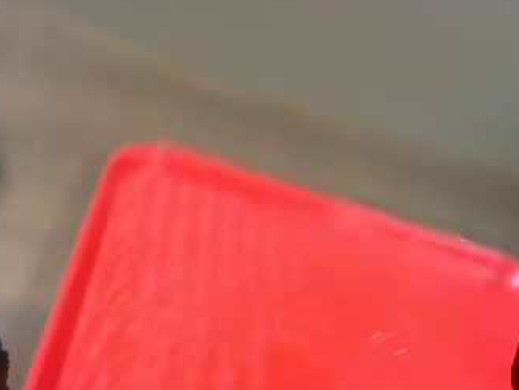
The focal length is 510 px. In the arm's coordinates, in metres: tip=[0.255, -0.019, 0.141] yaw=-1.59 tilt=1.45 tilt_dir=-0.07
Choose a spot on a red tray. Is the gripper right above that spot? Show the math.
Red tray: at (281, 324)
Where the gripper would land: below the picture
Gap right in the picture ≈ 0.084 m
Gap up in the picture ≈ 0.158 m
Picture right, in the arm's axes = (cos(yaw), sin(yaw)) = (cos(-1.59), sin(-1.59)) = (-0.019, -1.000)
Picture up, in the arm's axes = (-sin(yaw), cos(yaw)) = (1.000, -0.019)
Move = gap right × picture right + gap up × picture up = 0.084 × (-0.019, -1.000) + 0.158 × (1.000, -0.019) = (0.156, -0.087) m
Target = tip + move = (0.255, -0.019) + (0.156, -0.087) = (0.411, -0.106) m
Distance to move = √(0.156² + (-0.087)²) = 0.179 m
Lined up (within 0.02 m)? 0.179 ≥ 0.02, so no
